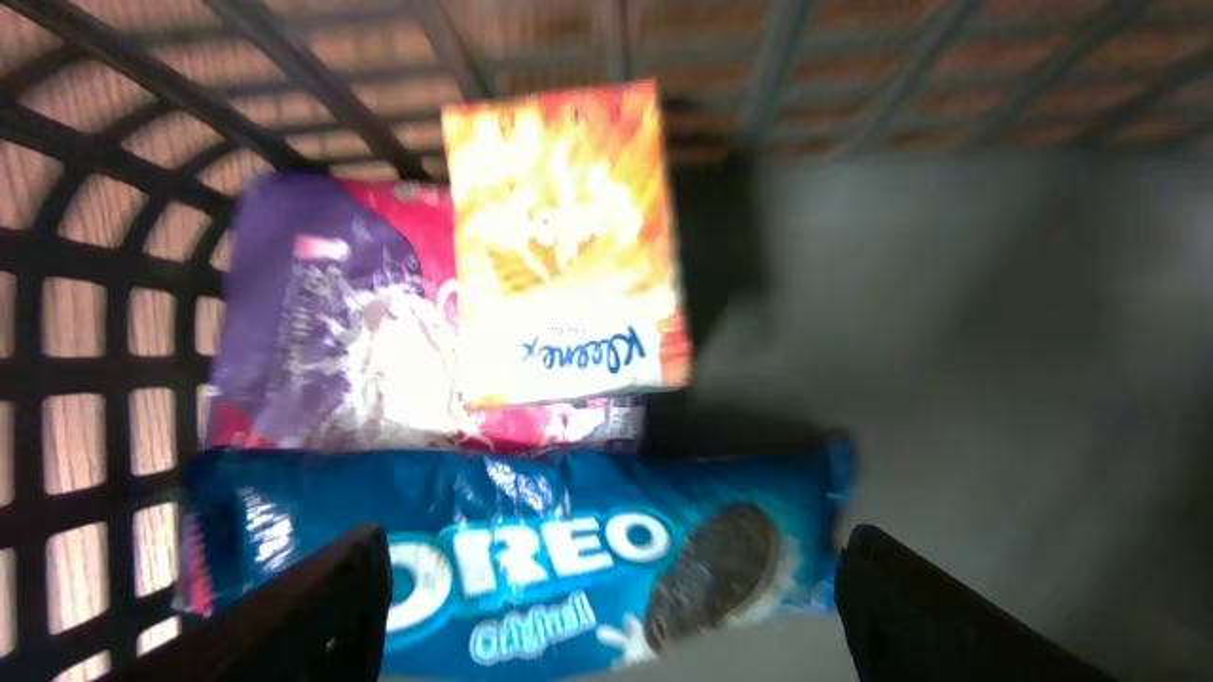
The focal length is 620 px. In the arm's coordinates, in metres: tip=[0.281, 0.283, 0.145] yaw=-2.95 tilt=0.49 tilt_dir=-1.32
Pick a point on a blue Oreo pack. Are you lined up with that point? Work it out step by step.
Blue Oreo pack: pixel (579, 556)
Where the gripper would land: (615, 479)
Gap right in the image ≈ -0.009 m
Gap up in the image ≈ -0.020 m
Image right, in the arm's axes = (cos(yaw), sin(yaw)) = (cos(-2.95), sin(-2.95)) = (-0.982, -0.190)
Image up, in the arm's axes = (-sin(yaw), cos(yaw)) = (0.190, -0.982)
Move = gap right * image right + gap up * image up = -0.009 * (-0.982, -0.190) + (-0.020) * (0.190, -0.982) = (0.005, 0.021) m
Goal = tip + move = (0.281, 0.283) + (0.005, 0.021) = (0.286, 0.304) m
Distance to move = sqrt(0.005^2 + 0.021^2) = 0.022 m
Lined up (within 0.02 m)? 0.022 >= 0.02, so no
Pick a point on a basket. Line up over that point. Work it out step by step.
Basket: pixel (171, 95)
Where the gripper would land: (615, 479)
Gap right in the image ≈ -0.104 m
Gap up in the image ≈ 0.093 m
Image right, in the arm's axes = (cos(yaw), sin(yaw)) = (cos(-2.95), sin(-2.95)) = (-0.982, -0.190)
Image up, in the arm's axes = (-sin(yaw), cos(yaw)) = (0.190, -0.982)
Move = gap right * image right + gap up * image up = -0.104 * (-0.982, -0.190) + 0.093 * (0.190, -0.982) = (0.120, -0.072) m
Goal = tip + move = (0.281, 0.283) + (0.120, -0.072) = (0.401, 0.211) m
Distance to move = sqrt(0.120^2 + (-0.072)^2) = 0.140 m
Already lined up (within 0.02 m)? 0.140 >= 0.02, so no
